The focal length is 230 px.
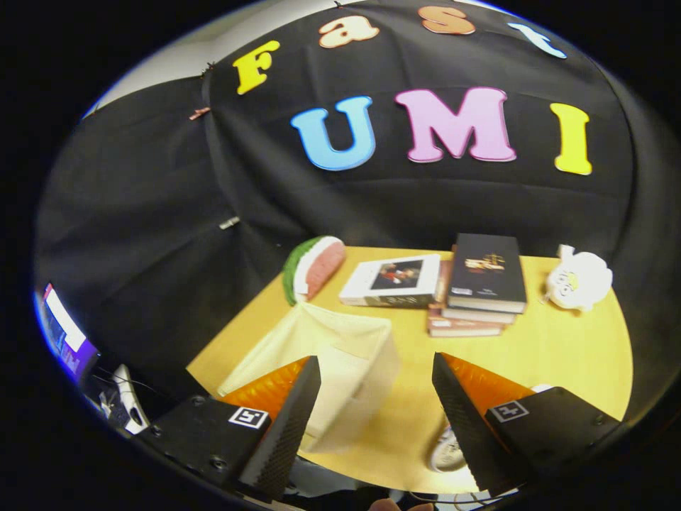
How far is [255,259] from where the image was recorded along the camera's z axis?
3.863 feet

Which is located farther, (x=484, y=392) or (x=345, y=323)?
(x=345, y=323)

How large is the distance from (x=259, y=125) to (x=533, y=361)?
129.2 centimetres

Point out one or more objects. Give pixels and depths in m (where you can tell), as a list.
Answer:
- yellow table (552,348): 0.286 m
- screen (64,330)
- white book (393,281): 0.580 m
- white shoe (447,448)
- watermelon-slice toy (314,266): 0.703 m
- cream fabric storage box (334,370): 0.447 m

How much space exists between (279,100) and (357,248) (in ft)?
2.681

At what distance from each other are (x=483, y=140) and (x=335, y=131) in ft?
1.663

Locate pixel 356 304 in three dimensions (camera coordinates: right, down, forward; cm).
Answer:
(4.1, 14.9, 60.9)

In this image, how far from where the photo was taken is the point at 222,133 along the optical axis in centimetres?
93.7

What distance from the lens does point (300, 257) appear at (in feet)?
2.362

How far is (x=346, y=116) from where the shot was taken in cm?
68.6

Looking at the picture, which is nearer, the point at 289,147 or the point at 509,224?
the point at 509,224

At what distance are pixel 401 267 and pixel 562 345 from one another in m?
0.487

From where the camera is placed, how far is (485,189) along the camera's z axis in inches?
24.53

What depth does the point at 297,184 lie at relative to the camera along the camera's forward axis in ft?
3.041

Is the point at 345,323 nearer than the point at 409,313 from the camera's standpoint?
Yes

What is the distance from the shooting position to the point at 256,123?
840mm

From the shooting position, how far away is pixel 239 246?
3.752 ft

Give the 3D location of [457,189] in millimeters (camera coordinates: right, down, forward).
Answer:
(378, -258, 670)
